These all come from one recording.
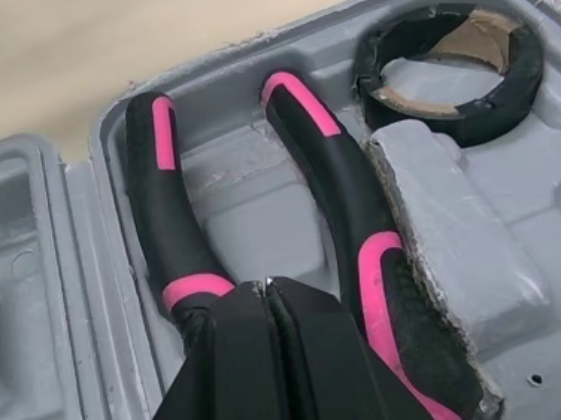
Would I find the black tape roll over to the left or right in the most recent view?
Right.
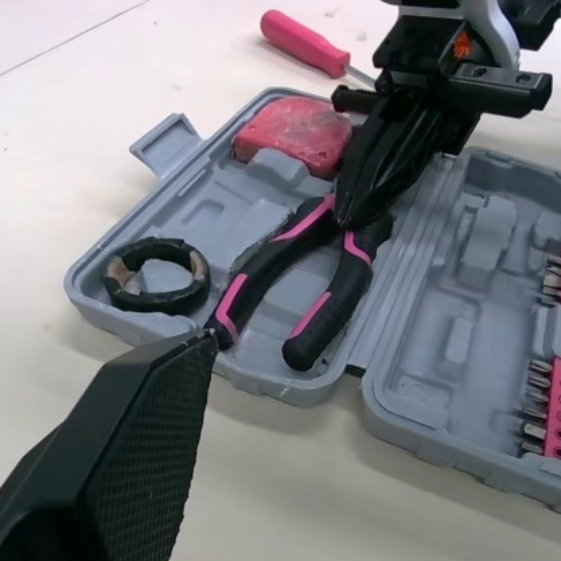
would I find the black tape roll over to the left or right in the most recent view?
Left.
